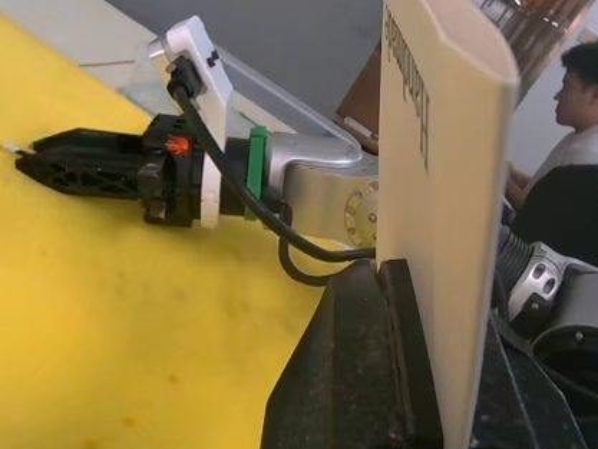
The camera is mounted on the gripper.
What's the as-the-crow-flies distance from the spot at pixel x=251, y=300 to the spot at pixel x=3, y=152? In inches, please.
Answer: Approximately 6.3 inches
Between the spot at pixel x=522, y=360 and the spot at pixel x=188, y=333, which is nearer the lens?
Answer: The spot at pixel x=522, y=360
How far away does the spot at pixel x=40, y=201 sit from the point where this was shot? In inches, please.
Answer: Approximately 12.0 inches
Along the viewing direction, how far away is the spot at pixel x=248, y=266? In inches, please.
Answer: Approximately 13.9 inches
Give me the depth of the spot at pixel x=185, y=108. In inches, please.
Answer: Approximately 10.9 inches
